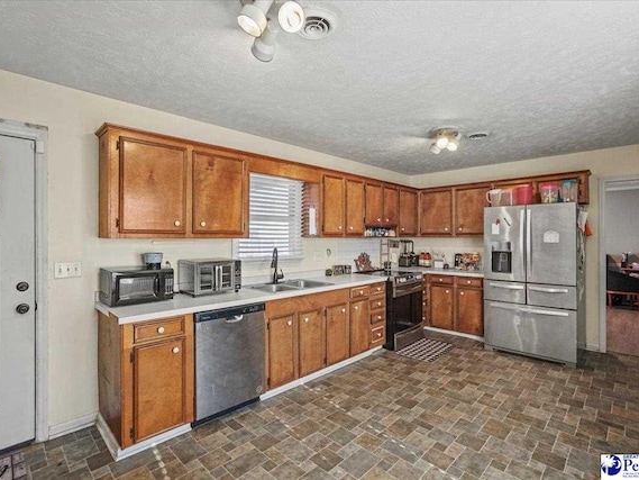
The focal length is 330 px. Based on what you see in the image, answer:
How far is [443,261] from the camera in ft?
18.8

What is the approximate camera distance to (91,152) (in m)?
2.66

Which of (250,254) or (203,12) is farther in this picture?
(250,254)

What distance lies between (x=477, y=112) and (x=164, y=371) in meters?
3.39

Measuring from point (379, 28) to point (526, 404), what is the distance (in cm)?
326

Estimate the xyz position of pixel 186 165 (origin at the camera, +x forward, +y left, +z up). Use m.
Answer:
(2.86, 1.15, 0.64)

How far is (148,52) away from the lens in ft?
6.77

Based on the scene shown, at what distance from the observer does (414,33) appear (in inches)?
73.3

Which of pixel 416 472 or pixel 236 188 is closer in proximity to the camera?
pixel 416 472

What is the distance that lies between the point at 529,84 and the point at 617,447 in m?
2.68

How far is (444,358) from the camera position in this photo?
4119mm

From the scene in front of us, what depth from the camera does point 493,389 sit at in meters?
3.28

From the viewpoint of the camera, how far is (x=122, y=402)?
7.24 feet

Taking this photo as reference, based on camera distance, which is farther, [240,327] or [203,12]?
[240,327]

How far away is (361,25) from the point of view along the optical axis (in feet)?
5.89

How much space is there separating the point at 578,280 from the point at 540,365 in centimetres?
111

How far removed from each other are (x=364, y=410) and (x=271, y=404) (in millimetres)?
836

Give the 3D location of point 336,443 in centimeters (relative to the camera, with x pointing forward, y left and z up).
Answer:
(242, -12, -149)

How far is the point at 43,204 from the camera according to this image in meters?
2.45

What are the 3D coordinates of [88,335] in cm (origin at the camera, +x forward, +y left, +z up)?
(264, 186, -77)

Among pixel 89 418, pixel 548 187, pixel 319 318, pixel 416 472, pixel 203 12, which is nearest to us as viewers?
pixel 203 12

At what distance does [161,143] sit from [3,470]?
248 centimetres

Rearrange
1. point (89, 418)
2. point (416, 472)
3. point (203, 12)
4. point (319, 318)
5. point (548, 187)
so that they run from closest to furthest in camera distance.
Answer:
point (203, 12) → point (416, 472) → point (89, 418) → point (319, 318) → point (548, 187)
